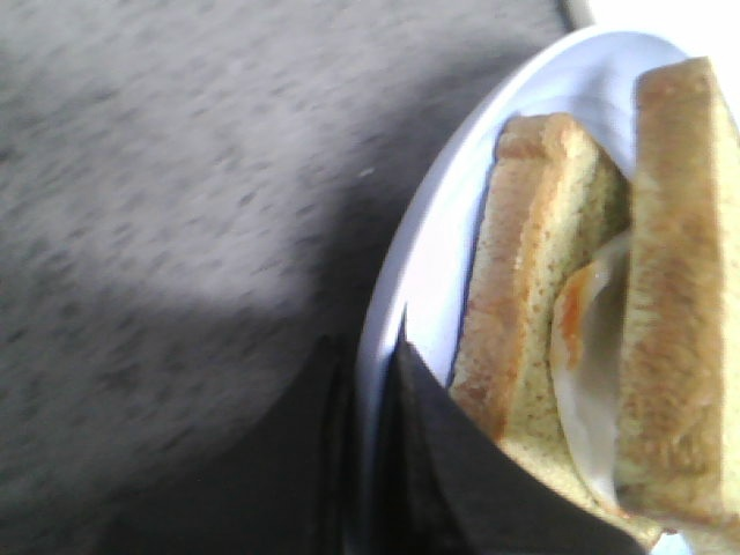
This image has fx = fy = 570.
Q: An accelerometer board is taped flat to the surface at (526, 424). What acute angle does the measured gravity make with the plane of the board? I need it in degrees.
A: 87 degrees
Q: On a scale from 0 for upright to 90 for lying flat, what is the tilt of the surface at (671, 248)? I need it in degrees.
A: 9 degrees
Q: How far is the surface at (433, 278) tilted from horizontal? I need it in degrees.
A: 4 degrees
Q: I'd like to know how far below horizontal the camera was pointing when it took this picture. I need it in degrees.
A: 51 degrees
